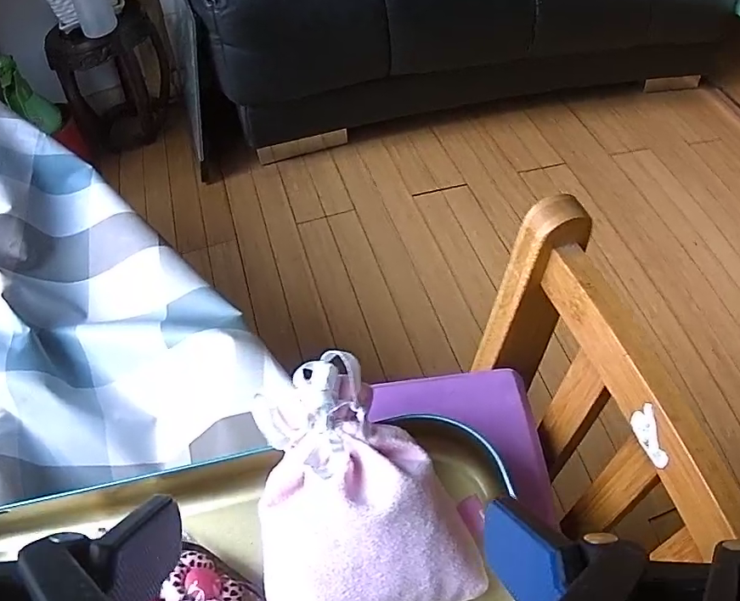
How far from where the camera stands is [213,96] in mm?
947

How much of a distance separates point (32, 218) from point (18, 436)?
222mm

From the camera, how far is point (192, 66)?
912 mm

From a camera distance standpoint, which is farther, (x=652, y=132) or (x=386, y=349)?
(x=652, y=132)

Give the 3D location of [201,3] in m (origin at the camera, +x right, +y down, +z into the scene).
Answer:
(-0.235, -0.432, 0.821)

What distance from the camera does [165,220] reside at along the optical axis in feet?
3.261

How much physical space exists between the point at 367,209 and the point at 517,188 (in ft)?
0.811

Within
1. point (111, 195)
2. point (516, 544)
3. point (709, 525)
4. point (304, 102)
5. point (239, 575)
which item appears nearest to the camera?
point (516, 544)

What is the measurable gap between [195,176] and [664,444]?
3.181 ft

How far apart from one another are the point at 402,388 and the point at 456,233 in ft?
2.095

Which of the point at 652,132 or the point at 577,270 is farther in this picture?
the point at 652,132

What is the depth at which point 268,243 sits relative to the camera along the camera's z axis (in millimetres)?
947

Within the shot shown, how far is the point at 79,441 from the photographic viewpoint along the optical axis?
0.342 meters

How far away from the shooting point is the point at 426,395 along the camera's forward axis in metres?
0.326

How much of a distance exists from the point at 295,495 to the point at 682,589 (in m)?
0.185

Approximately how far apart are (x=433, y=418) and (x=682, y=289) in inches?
28.89

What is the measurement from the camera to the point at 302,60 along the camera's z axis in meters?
0.889

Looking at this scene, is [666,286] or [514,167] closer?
[666,286]

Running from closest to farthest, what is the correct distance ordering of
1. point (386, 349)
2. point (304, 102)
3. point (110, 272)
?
1. point (110, 272)
2. point (386, 349)
3. point (304, 102)

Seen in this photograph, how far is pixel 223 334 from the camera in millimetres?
356

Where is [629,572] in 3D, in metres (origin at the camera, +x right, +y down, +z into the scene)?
(0.038, 0.038, 0.079)

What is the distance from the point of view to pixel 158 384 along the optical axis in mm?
362

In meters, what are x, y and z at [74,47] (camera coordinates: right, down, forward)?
(-0.490, -0.439, 0.929)
